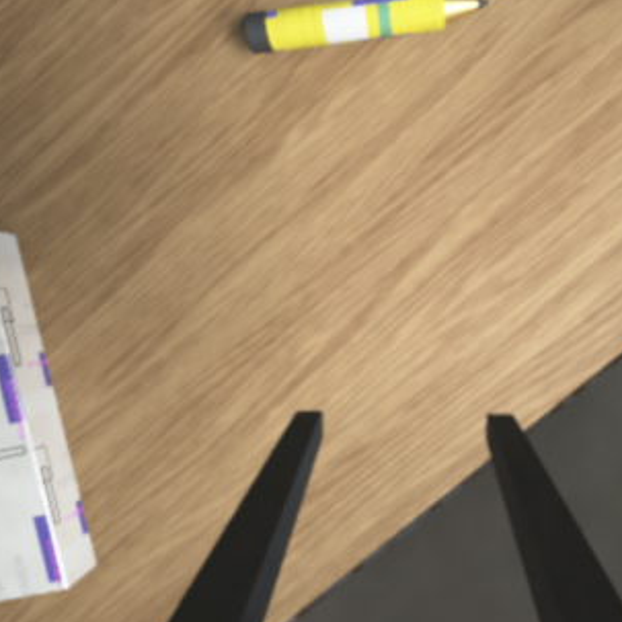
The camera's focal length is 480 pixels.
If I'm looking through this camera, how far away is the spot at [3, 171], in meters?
0.270 m
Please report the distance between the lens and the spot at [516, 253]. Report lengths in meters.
0.213 m
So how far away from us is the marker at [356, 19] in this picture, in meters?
0.212 m
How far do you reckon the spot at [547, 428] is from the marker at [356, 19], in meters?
0.983 m
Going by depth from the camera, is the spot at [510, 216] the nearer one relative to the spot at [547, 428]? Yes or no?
yes
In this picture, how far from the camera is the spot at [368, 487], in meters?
0.233 m
